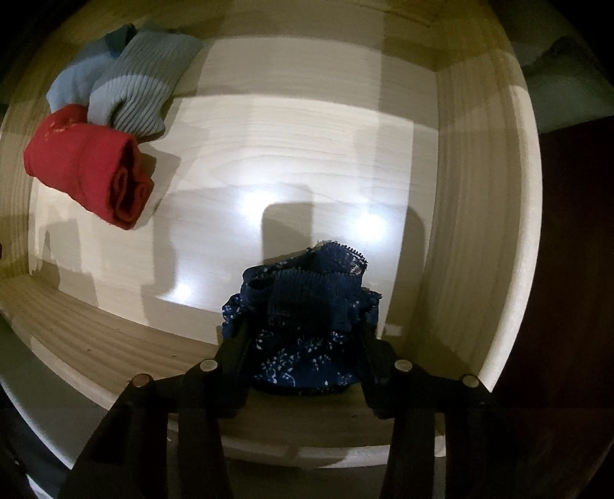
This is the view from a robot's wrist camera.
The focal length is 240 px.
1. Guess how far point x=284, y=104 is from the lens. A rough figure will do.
About 11 cm from the camera.
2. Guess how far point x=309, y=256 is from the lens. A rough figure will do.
About 11 cm from the camera.
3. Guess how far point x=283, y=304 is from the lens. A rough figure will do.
About 9 cm from the camera.
